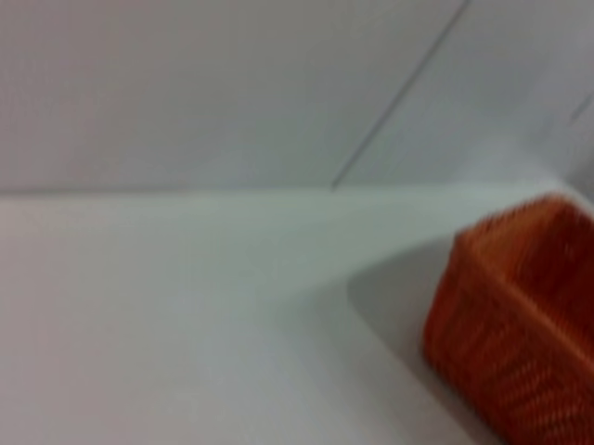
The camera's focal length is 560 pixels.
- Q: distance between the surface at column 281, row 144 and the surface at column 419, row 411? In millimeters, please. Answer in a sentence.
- Between the surface at column 281, row 144 and the surface at column 419, row 411, the distance is 216mm.
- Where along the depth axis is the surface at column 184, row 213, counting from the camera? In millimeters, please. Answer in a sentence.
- From where the picture was taken, the surface at column 184, row 213 is about 405mm away.
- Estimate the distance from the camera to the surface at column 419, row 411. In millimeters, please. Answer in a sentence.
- Looking through the camera, the surface at column 419, row 411 is about 369mm away.
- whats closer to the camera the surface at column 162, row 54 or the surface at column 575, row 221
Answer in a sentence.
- Between the surface at column 162, row 54 and the surface at column 575, row 221, the one that comes first in depth is the surface at column 162, row 54.
